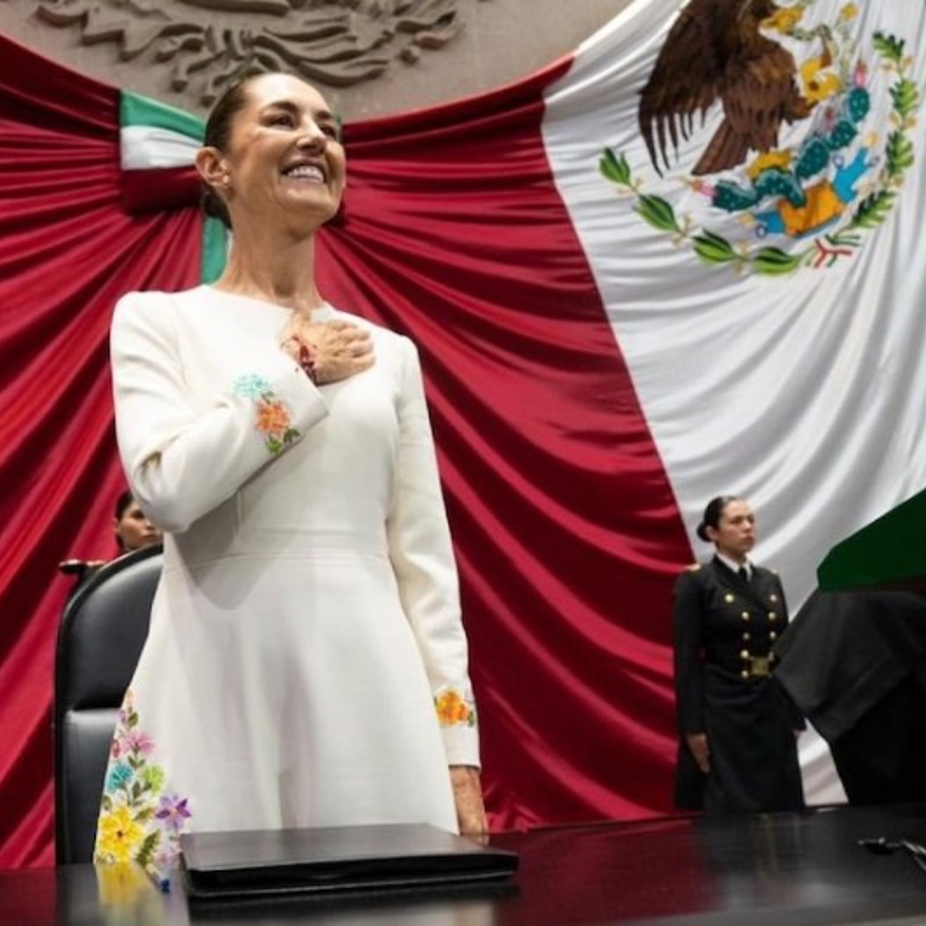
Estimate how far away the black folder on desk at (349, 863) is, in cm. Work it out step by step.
Endpoints: (181, 869), (517, 854)
Real span ≈ 13.4 cm
Span in pixels = √((517 − 181)² + (869 − 854)²) = 336 px
Focal length ≈ 1490 px
Depth = focal length × real span ÷ span in pixels = 1490 × 13.4 ÷ 336 = 59.4 cm
